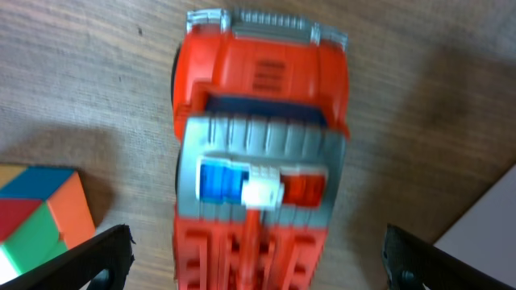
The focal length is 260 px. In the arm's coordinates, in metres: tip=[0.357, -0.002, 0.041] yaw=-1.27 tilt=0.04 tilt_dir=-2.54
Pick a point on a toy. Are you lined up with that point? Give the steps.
Toy: at (260, 68)
Spot straight below the gripper: (255, 238)
Error right in the image: about 0.002 m
Error up in the image: about 0.059 m
Image right, in the arm's axes = (cos(yaw), sin(yaw)) = (cos(-1.27), sin(-1.27)) = (0.296, -0.955)
Image up, in the arm's axes = (-sin(yaw), cos(yaw)) = (0.955, 0.296)
Move = error right * image right + error up * image up = 0.002 * (0.296, -0.955) + 0.059 * (0.955, 0.296) = (0.057, 0.016) m
Target = tip + move = (0.357, -0.002) + (0.057, 0.016) = (0.414, 0.014) m
Length of the move = sqrt(0.057^2 + 0.016^2) = 0.059 m
Lined up (within 0.02 m)? 0.059 >= 0.02, so no
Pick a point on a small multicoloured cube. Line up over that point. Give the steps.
Small multicoloured cube: at (45, 217)
Spot straight below the gripper: (255, 238)
Error right in the image: about -0.096 m
Error up in the image: about -0.011 m (as if seen from straight overhead; perspective puts the point's pixel above the landing spot)
Image right, in the arm's axes = (cos(yaw), sin(yaw)) = (cos(-1.27), sin(-1.27)) = (0.296, -0.955)
Image up, in the arm's axes = (-sin(yaw), cos(yaw)) = (0.955, 0.296)
Move = error right * image right + error up * image up = -0.096 * (0.296, -0.955) + (-0.011) * (0.955, 0.296) = (-0.039, 0.088) m
Target = tip + move = (0.357, -0.002) + (-0.039, 0.088) = (0.318, 0.086) m
Length of the move = sqrt((-0.039)^2 + 0.088^2) = 0.096 m
Lined up already (within 0.02 m)? 0.096 >= 0.02, so no
